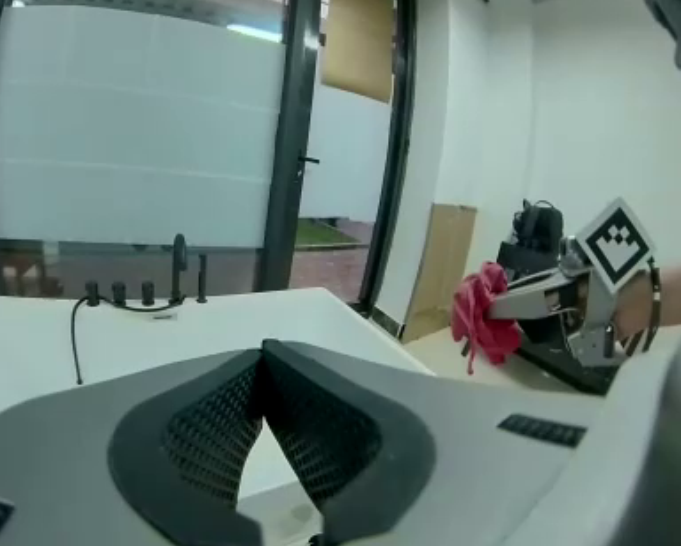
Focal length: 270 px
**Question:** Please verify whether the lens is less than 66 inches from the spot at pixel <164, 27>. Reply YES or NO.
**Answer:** YES

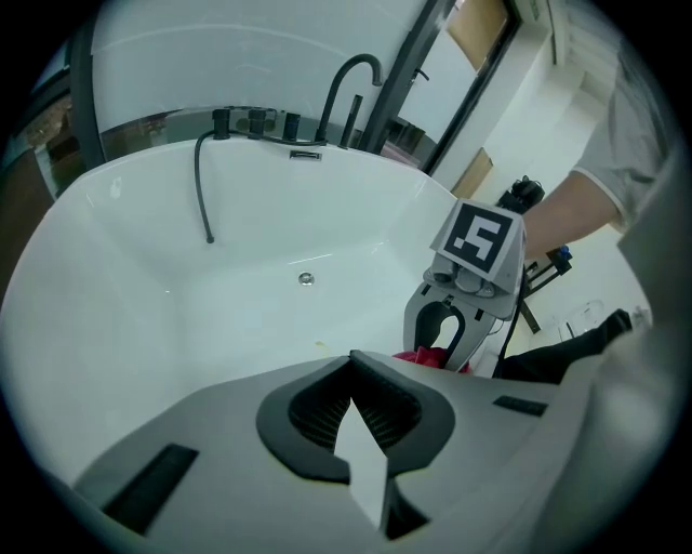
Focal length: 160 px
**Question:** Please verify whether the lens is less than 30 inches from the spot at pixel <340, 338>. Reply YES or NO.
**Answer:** YES

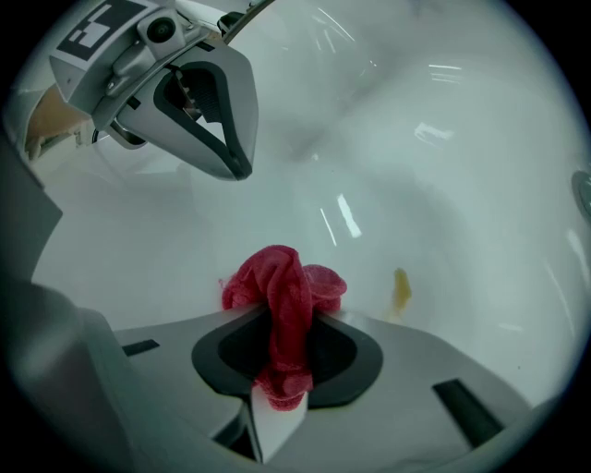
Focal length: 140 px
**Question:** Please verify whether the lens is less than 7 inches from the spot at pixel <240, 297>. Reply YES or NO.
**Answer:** YES

